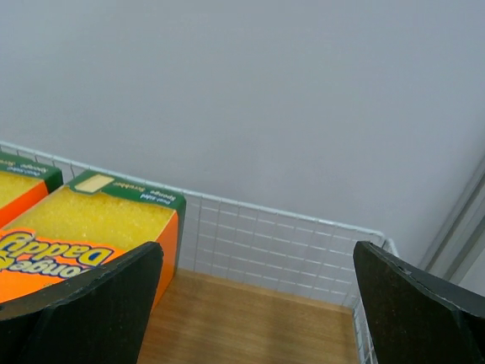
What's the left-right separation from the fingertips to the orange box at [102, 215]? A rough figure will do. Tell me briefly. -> 3 inches left or so.
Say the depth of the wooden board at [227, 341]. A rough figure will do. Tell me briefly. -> About 8 inches from the camera.
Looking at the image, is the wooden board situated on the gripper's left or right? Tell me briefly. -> Left, that's it.
